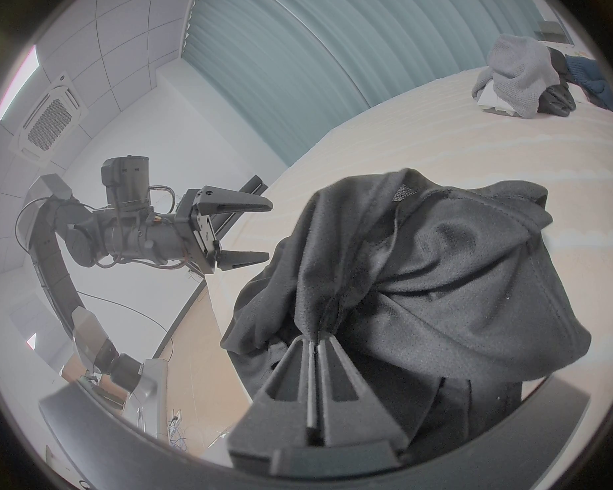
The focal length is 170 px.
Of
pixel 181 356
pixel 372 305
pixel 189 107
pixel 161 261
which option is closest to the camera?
pixel 372 305

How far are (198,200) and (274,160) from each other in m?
2.611

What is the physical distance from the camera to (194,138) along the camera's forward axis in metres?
1.930

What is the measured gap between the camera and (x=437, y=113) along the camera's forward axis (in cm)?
27.4

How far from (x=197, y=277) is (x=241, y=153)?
1.888 metres

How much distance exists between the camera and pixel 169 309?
205.9 cm

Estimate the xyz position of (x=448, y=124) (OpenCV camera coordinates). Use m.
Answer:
(0.259, -0.222, 0.216)

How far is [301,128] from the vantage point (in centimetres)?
174.5

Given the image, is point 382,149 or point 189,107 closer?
point 382,149

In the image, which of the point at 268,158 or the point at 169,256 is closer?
the point at 169,256

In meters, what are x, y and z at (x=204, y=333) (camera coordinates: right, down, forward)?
(-1.056, 0.908, 1.495)

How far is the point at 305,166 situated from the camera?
743 mm

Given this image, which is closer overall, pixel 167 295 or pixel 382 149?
pixel 382 149

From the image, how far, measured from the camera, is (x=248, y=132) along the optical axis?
2.151 m

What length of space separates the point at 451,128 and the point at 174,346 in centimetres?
309.9

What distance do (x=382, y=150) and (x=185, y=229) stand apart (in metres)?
0.374

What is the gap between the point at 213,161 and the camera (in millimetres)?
2117

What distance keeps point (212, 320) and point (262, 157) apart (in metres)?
2.230

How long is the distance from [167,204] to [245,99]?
176.0 cm

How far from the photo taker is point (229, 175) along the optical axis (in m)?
2.253

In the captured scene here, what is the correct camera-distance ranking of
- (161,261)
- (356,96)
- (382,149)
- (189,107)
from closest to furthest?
(161,261) → (382,149) → (356,96) → (189,107)

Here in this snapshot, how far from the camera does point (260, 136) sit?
223.8 cm

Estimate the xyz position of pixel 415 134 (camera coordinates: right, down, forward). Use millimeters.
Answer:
(218, -222, 270)
